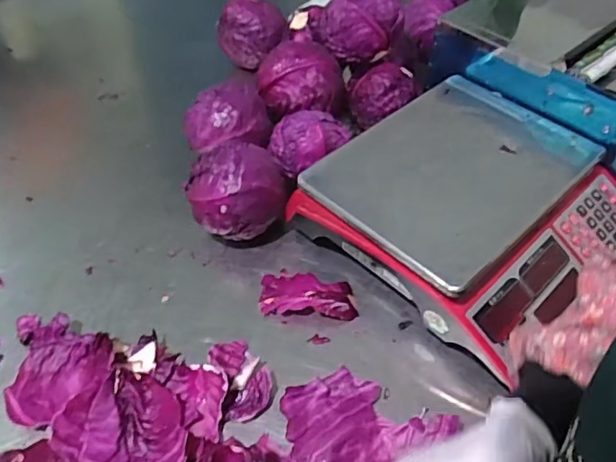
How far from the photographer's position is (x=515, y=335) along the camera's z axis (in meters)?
0.382

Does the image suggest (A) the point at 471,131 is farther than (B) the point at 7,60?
No

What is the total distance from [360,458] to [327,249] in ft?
0.822

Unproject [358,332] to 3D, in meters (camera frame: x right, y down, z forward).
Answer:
(0.055, 0.109, 0.576)

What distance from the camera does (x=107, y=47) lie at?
1.111 m

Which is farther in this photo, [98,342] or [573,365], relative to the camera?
[98,342]

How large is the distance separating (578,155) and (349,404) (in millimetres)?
380

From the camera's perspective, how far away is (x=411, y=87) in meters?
0.735

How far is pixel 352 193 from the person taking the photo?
0.557m

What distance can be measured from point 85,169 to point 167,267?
0.218 metres

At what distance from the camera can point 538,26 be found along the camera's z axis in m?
0.671

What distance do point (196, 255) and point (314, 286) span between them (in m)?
0.157

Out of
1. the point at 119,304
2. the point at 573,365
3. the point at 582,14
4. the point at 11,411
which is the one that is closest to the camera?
the point at 573,365

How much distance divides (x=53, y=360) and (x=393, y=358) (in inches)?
13.62

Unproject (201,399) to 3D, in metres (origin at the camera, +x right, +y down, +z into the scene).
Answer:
(-0.100, 0.159, 0.506)

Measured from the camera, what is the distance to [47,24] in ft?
3.559

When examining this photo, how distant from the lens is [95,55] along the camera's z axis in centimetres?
112.8

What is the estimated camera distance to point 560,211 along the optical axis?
0.579 metres

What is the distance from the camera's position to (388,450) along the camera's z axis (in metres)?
0.486

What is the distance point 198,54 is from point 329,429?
2.838ft

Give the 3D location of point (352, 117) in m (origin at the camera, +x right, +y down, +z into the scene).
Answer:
(0.066, -0.165, 0.777)

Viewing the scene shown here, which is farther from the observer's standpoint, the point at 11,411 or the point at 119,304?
the point at 119,304

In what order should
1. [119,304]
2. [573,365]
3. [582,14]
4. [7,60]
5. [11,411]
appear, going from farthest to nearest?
1. [7,60]
2. [582,14]
3. [119,304]
4. [11,411]
5. [573,365]
